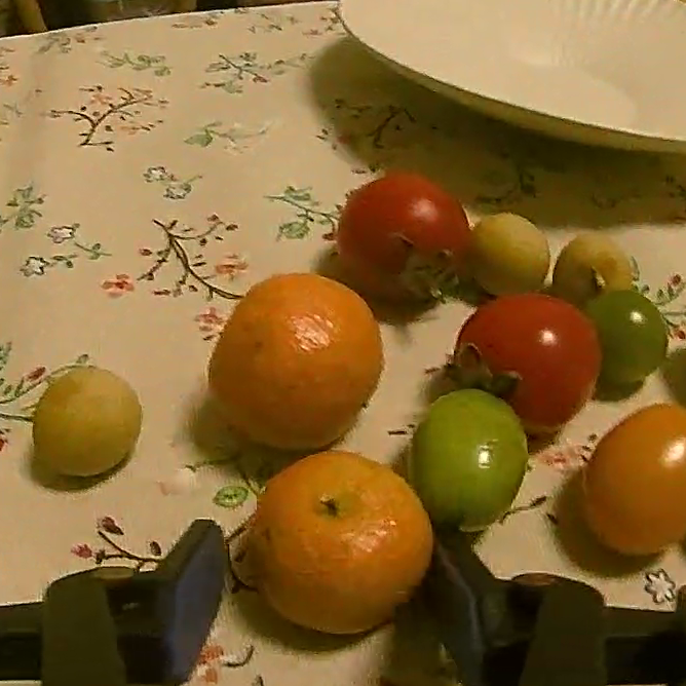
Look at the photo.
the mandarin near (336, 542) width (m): 0.04
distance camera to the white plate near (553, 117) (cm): 23
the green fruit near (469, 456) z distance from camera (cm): 16
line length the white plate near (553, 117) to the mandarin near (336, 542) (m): 0.16
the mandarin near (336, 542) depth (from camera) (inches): 6
